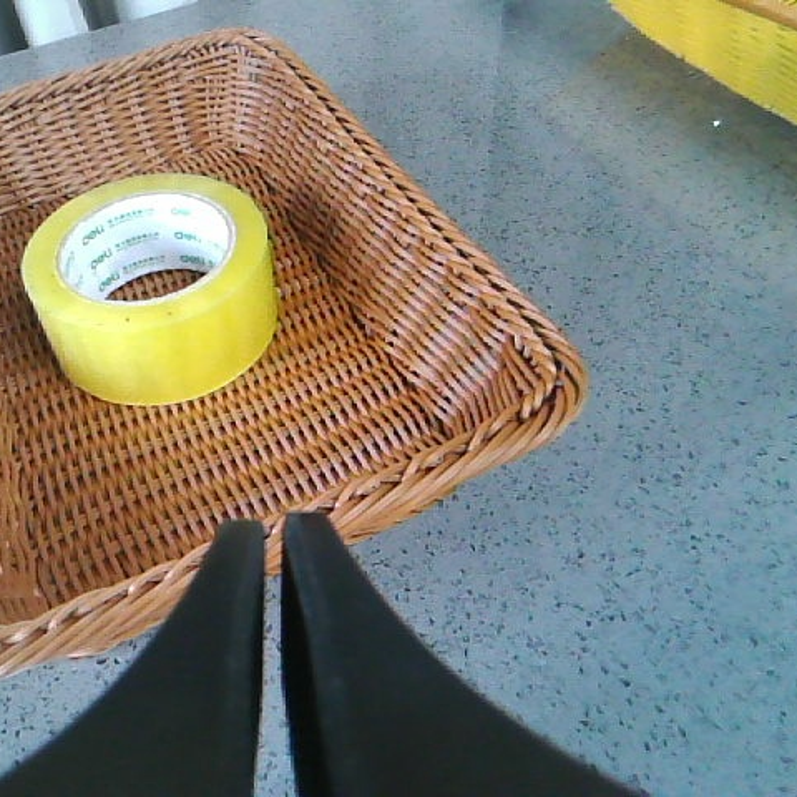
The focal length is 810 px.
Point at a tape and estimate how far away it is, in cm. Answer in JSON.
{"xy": [175, 347], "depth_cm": 33.3}
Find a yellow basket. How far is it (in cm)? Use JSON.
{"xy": [757, 45], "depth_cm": 47.3}
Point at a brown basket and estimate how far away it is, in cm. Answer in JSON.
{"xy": [45, 515], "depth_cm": 32.5}
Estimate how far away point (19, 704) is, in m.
0.287
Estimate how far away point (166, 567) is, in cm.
24.2
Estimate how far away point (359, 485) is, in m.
0.253
